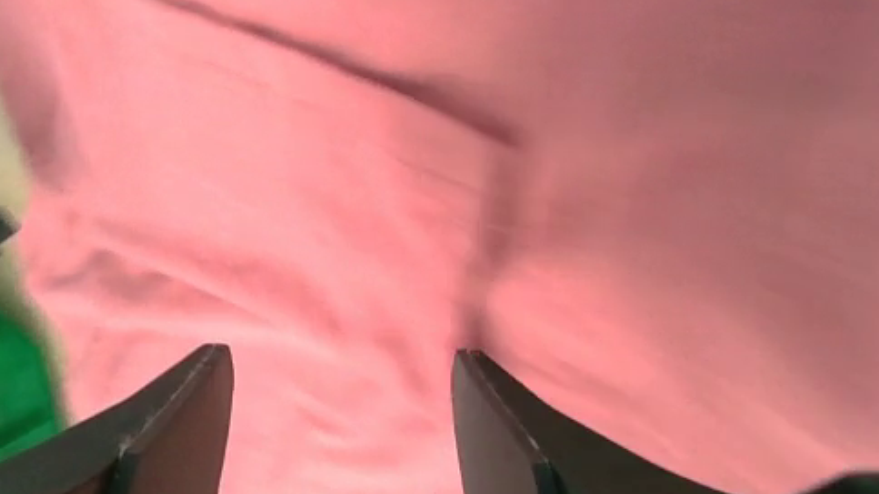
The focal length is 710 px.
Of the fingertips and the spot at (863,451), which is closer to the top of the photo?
the fingertips
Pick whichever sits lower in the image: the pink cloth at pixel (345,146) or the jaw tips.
the jaw tips
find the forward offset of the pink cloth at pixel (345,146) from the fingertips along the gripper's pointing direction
approx. 6.5 cm
